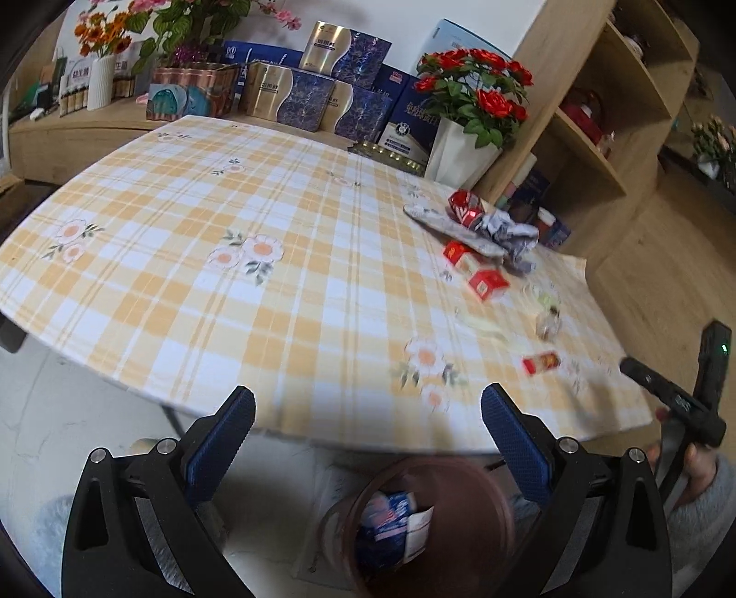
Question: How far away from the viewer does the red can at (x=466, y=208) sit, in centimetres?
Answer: 45.8 cm

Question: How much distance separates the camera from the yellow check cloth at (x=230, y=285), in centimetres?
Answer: 20.1 cm

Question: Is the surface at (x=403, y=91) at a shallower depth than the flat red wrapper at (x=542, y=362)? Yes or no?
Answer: no

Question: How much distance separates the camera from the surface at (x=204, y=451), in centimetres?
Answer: 6.3 cm

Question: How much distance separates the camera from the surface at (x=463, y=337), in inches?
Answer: 10.7 in

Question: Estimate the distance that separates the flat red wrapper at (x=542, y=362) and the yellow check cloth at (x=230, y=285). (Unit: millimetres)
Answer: 348 mm

